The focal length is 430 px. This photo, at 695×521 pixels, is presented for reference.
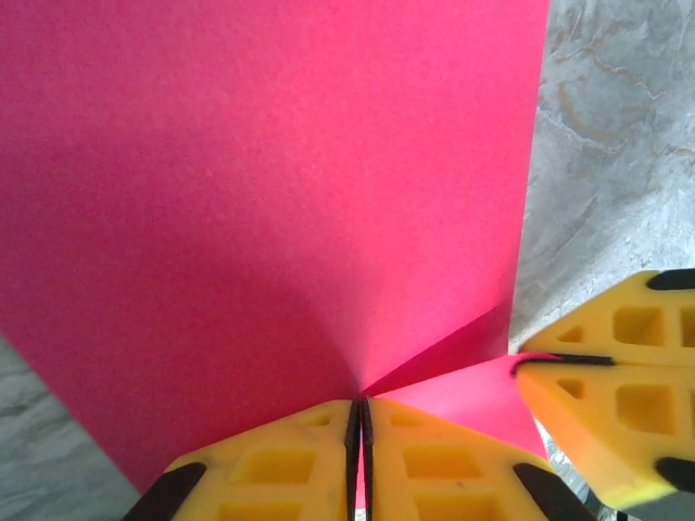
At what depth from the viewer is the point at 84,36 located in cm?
4.2

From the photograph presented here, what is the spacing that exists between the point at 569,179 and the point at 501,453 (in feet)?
0.284

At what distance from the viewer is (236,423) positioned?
71 millimetres

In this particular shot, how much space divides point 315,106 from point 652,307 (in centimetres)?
9.4

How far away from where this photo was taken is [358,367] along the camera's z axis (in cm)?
8.7

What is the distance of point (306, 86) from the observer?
0.195ft

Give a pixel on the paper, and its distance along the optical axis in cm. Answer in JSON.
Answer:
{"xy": [272, 195], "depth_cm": 6.2}

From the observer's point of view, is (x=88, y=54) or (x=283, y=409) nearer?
(x=88, y=54)

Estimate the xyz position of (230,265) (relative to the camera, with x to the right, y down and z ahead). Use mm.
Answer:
(-18, 1, 61)

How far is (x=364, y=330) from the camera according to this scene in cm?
8.4

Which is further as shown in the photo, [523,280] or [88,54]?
[523,280]

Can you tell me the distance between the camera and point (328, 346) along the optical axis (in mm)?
79

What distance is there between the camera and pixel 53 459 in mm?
56

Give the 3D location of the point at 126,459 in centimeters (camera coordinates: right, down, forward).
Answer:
(-3.3, 2.9, 6.2)

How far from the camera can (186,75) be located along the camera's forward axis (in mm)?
49

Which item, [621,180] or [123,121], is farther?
[621,180]

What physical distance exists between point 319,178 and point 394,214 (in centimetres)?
1.9

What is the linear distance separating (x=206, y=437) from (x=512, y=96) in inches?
3.48
